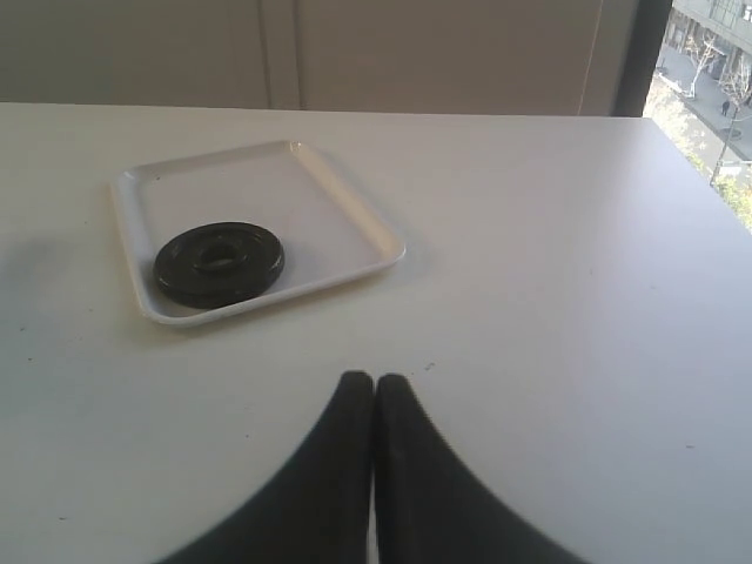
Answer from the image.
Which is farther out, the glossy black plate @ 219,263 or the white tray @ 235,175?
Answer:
The white tray.
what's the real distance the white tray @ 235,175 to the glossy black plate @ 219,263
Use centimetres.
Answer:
16.9 centimetres.
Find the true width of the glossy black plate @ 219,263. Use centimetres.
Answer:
9.4 centimetres.
